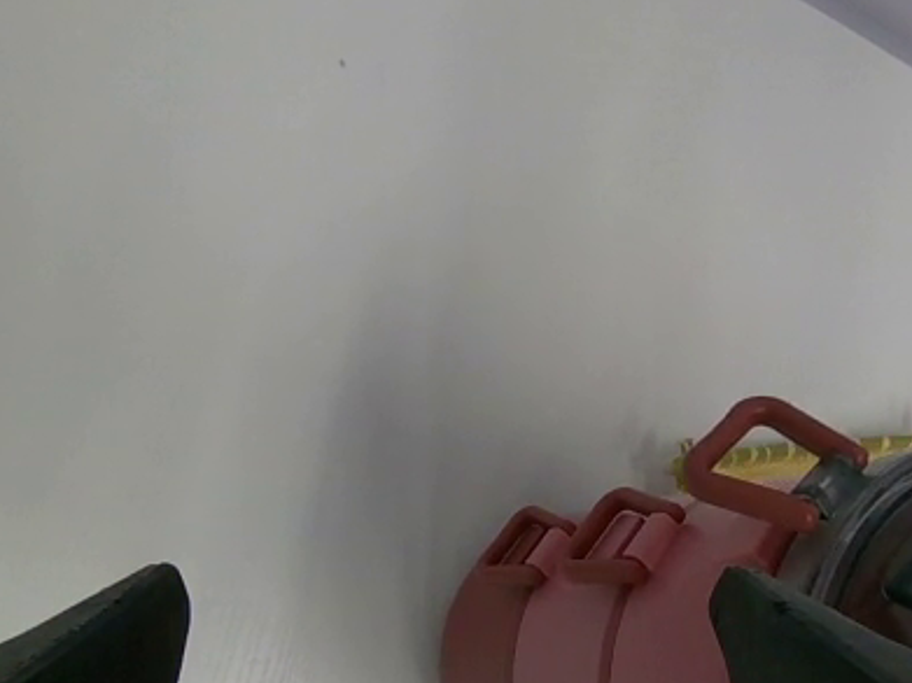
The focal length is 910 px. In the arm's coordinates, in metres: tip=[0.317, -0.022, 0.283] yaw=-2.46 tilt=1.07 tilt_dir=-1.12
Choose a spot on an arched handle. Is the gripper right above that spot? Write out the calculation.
Arched handle: pixel (735, 495)
Going straight down, the gripper lands at: (213, 605)
Offset right in the image ≈ 0.098 m
Offset up in the image ≈ 0.029 m
Image right, in the arm's axes = (cos(yaw), sin(yaw)) = (cos(-2.46), sin(-2.46)) = (-0.777, -0.630)
Image up, in the arm's axes = (-sin(yaw), cos(yaw)) = (0.630, -0.777)
Move = offset right × image right + offset up × image up = 0.098 × (-0.777, -0.630) + 0.029 × (0.630, -0.777) = (-0.058, -0.084) m
New position = tip + move = (0.317, -0.022) + (-0.058, -0.084) = (0.259, -0.106) m
Length of the move = √((-0.058)² + (-0.084)²) = 0.102 m
Lined up (within 0.02 m)? 0.102 ≥ 0.02, so no
